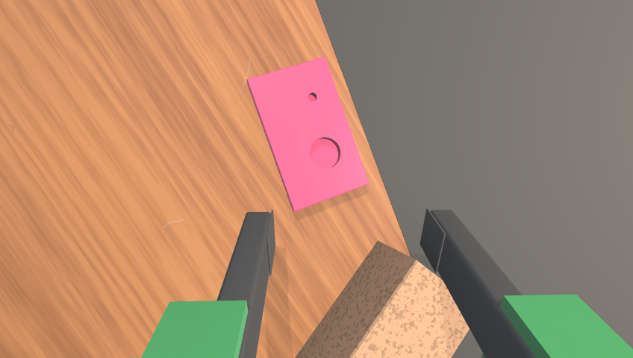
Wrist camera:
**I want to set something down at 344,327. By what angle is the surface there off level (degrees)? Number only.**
90

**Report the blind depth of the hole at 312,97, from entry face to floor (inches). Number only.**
0.2

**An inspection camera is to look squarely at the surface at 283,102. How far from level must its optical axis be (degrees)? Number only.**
90

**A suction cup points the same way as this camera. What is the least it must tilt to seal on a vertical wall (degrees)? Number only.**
80

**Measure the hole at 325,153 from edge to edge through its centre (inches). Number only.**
0.7

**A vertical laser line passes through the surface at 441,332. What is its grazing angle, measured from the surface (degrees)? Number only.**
90

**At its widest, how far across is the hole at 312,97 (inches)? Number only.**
0.2

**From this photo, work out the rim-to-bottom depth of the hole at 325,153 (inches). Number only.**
0.2

